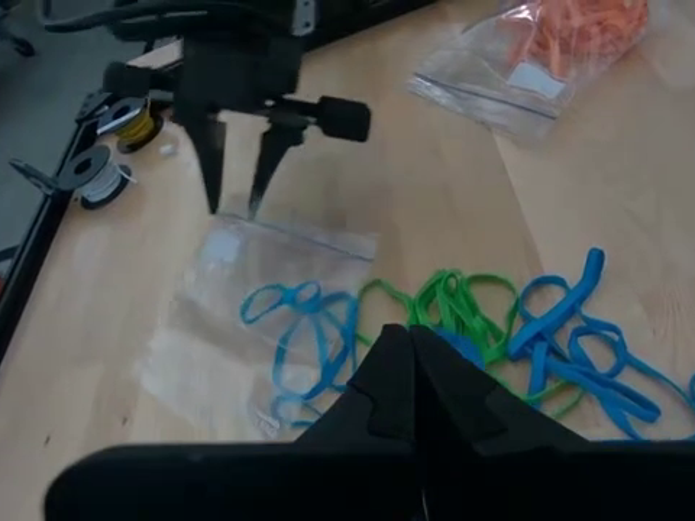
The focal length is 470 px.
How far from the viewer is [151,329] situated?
1.279 ft

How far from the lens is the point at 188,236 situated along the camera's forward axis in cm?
44.1

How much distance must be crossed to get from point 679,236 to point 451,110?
8.27 inches

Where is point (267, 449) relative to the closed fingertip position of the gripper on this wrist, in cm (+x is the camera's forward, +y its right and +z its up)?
(-7.3, -2.2, 0.6)

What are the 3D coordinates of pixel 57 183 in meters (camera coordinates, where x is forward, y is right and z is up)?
(0.542, -0.326, 0.087)

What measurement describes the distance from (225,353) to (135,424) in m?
0.080

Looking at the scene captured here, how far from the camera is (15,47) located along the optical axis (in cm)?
335.4

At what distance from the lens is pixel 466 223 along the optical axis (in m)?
0.330

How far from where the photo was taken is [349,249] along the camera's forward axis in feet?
1.173

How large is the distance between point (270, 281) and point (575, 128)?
0.854 ft

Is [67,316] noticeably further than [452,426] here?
Yes

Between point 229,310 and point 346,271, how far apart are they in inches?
3.87

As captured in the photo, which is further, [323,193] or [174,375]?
[323,193]

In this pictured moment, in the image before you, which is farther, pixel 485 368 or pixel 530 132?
pixel 530 132

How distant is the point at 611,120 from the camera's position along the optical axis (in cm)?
33.3

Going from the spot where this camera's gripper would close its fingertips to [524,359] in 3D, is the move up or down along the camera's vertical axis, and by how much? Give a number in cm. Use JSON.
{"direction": "down", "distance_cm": 3.6}

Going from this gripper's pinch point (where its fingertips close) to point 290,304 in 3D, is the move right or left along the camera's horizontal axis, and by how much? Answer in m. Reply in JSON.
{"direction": "left", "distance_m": 0.058}

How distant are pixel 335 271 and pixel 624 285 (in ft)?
0.630

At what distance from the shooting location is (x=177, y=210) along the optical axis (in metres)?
0.472

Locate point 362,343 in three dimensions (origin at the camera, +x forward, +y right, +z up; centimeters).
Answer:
(30.7, 1.0, -5.5)

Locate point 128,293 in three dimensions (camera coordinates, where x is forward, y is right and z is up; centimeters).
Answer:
(42.8, -19.5, -2.9)

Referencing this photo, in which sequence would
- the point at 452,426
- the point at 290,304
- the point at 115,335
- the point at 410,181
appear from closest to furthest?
the point at 452,426
the point at 290,304
the point at 410,181
the point at 115,335

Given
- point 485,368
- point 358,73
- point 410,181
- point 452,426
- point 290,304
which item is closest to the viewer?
point 452,426

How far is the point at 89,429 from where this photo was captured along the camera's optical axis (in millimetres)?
355

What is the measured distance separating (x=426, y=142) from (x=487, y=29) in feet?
0.512

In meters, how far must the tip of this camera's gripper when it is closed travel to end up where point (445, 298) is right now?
0.187

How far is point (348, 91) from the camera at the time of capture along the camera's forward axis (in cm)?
48.0
